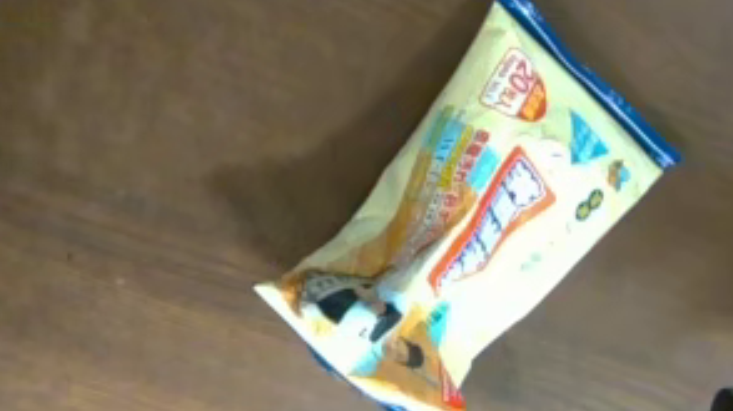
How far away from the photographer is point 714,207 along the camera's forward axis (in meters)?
0.486

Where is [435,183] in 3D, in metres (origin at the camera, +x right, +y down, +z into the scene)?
(0.034, -0.012, 0.420)

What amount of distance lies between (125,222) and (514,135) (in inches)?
8.08

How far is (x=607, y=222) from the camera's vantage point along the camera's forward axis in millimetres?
448

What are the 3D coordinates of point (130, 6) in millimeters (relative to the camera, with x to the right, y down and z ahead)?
(-122, -103, 407)

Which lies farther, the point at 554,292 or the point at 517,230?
the point at 554,292

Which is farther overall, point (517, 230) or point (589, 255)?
point (589, 255)

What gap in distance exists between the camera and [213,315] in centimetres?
42.7

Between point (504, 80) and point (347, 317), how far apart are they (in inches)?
5.83

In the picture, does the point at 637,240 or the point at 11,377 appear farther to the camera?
the point at 637,240

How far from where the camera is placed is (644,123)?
45.5 centimetres

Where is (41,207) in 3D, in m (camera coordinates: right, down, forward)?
(-0.167, 0.001, 0.404)

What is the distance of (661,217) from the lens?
47.9 centimetres

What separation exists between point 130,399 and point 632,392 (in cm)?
28.2

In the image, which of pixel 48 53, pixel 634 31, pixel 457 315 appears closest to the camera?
pixel 48 53

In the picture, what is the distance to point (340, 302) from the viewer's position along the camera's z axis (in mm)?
379

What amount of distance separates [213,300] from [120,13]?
0.516ft

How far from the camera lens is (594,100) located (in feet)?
1.438

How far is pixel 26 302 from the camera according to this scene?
40.6 cm

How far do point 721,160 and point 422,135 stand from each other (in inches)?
7.35

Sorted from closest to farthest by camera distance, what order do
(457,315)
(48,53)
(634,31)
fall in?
(48,53) → (457,315) → (634,31)

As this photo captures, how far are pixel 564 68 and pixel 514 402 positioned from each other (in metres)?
0.187

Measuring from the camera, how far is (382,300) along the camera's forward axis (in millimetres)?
392
